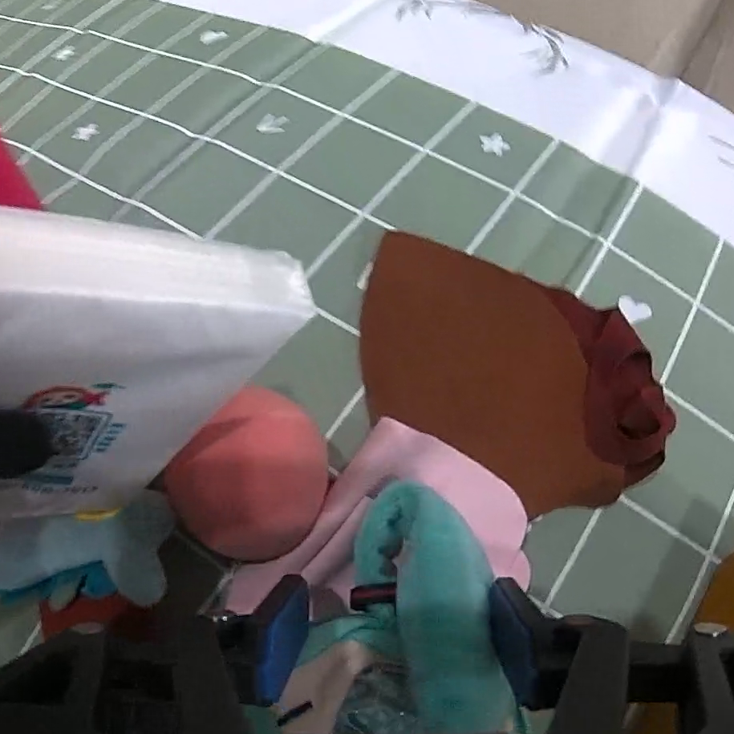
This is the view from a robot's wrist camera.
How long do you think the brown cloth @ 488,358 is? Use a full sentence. At full length, the brown cloth @ 488,358 measures close to 0.117 m.
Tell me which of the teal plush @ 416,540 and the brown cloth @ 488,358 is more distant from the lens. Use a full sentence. Of the teal plush @ 416,540 and the brown cloth @ 488,358, the one farther from the camera is the brown cloth.
